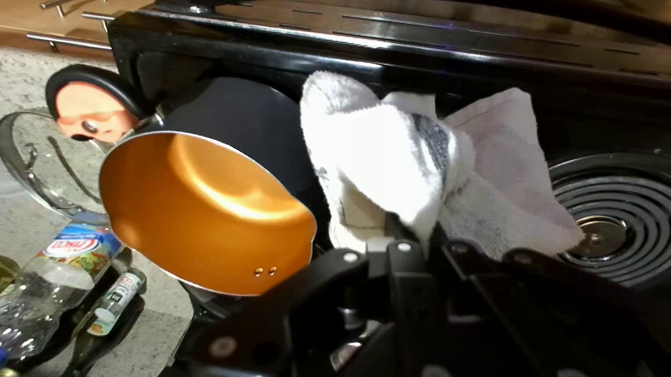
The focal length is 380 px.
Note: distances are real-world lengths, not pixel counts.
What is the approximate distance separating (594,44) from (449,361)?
20.04 inches

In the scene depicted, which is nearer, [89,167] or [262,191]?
[262,191]

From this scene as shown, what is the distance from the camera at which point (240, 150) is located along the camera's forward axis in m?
0.312

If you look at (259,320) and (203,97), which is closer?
(259,320)

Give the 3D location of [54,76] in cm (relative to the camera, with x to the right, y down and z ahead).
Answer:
(-21.2, -8.4, 28.7)

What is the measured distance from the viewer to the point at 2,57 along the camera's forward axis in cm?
53.7

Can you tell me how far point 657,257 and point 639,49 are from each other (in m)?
0.246

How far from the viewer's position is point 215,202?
0.522 meters

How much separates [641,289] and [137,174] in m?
0.631

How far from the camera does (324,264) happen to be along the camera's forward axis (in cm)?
11.7

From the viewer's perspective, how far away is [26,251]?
2.747 feet

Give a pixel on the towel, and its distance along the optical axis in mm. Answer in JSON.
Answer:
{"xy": [382, 146], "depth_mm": 158}

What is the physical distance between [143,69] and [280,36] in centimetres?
16.3

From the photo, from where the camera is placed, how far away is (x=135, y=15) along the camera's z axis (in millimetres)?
435

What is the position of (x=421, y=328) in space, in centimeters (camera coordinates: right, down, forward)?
(1.8, 3.0, 8.3)

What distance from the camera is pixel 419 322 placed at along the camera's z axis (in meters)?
0.085

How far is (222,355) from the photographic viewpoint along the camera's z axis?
8.2 centimetres

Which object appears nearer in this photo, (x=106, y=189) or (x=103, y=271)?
(x=106, y=189)
